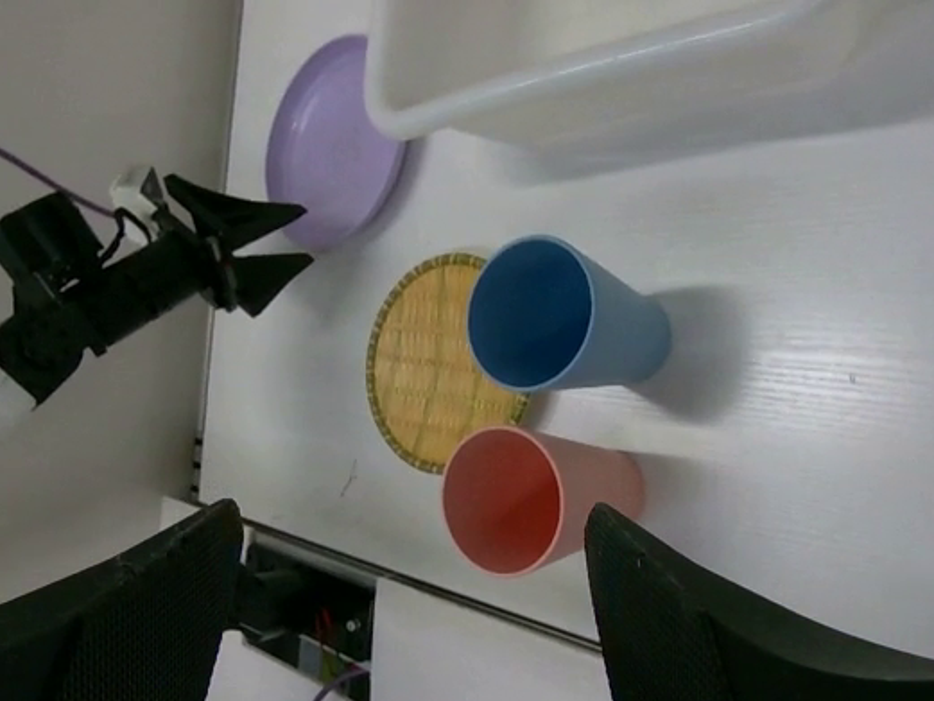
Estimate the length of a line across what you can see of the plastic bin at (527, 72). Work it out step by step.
True size ≈ 29.4 cm
Edge pixels: (366, 74), (836, 74)
Apparent size = 836 − 366 = 470 px
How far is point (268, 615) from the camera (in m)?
0.628
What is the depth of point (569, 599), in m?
0.512
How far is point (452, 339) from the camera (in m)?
0.579
